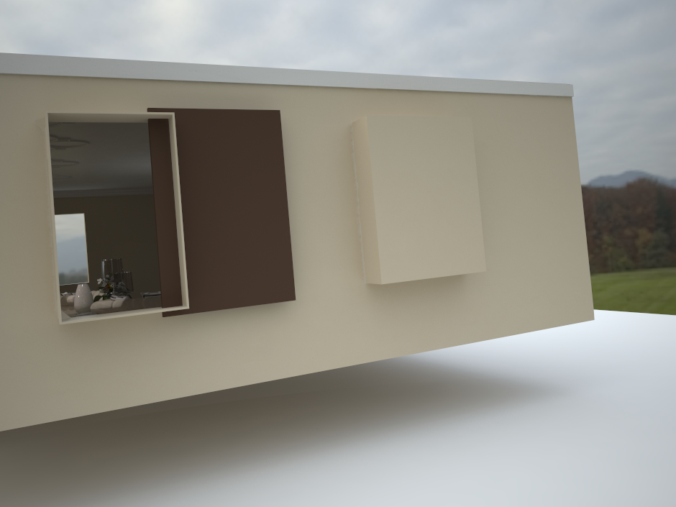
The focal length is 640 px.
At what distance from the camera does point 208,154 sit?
463 centimetres

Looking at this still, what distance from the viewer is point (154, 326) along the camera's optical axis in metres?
4.58

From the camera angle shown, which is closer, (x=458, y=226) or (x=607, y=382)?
(x=458, y=226)

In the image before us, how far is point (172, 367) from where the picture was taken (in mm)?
4628

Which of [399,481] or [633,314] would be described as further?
[633,314]

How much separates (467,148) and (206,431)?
368 centimetres

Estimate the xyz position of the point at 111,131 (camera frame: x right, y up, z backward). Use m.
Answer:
(-2.46, 1.33, -6.88)

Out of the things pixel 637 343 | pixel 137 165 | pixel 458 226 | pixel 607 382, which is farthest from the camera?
pixel 137 165

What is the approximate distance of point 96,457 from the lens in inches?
230

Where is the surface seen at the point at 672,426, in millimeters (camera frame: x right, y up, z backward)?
(2714, -1404, -5232)

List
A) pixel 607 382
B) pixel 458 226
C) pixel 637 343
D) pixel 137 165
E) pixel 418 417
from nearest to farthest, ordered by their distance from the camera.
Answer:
pixel 458 226
pixel 418 417
pixel 607 382
pixel 637 343
pixel 137 165

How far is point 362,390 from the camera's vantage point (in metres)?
7.47

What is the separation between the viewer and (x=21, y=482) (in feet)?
17.6

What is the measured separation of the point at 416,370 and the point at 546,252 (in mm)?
2742

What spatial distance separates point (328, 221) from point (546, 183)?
242 centimetres

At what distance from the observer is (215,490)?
15.7 ft

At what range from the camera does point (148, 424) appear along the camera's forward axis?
681 centimetres

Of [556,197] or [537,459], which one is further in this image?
[556,197]

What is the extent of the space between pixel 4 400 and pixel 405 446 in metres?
3.01

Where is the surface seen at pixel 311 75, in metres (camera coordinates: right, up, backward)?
(-0.21, 1.46, -5.14)

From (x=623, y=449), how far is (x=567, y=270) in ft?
6.54

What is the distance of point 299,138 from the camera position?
509cm

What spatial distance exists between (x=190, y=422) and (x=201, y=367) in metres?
2.29
